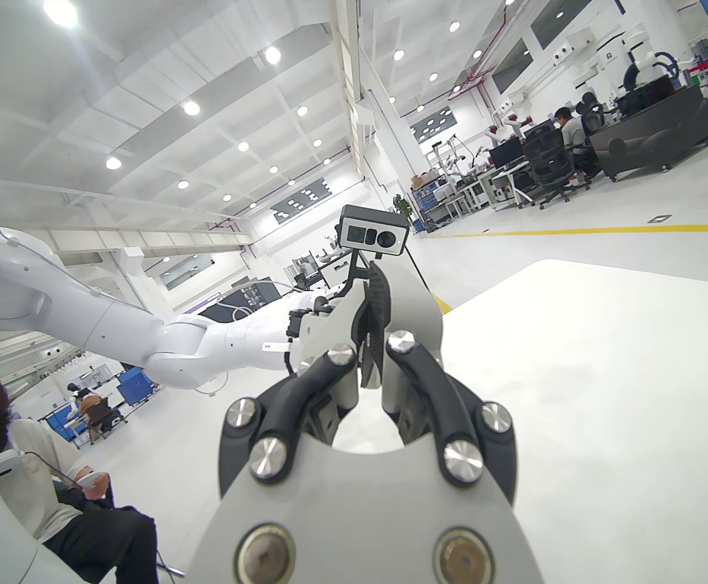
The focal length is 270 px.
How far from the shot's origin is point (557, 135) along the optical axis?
125.34 inches

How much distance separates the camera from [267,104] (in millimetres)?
3967

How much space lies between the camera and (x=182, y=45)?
99.44 inches

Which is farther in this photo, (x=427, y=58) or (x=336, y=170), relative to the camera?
(x=336, y=170)

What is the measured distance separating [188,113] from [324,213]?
3248mm

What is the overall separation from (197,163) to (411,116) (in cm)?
476.3

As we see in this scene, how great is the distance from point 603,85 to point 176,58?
491.3 centimetres

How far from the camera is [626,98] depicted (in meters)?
2.506

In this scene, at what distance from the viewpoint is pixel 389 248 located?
0.264 m

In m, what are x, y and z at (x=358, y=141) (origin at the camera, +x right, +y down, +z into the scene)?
(0.085, -2.832, 5.378)

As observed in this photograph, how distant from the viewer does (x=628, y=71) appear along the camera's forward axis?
2.299 m

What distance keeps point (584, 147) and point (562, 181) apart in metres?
0.488

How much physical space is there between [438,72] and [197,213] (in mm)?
5867

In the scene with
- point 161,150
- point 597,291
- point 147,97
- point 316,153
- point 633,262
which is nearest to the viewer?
point 597,291

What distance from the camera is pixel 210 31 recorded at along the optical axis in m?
2.550

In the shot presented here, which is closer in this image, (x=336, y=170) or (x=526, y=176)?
(x=526, y=176)

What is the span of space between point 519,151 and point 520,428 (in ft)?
14.724

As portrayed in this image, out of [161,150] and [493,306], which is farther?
[161,150]

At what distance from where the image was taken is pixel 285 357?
14.05 inches

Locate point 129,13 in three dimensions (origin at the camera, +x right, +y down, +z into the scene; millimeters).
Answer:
(-2019, -2378, 2024)

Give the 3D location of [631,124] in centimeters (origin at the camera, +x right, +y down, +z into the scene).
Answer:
(282.5, -158.5, 243.3)

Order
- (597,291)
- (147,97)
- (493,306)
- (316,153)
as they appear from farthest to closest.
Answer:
(316,153) > (147,97) > (493,306) > (597,291)

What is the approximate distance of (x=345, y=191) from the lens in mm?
6114
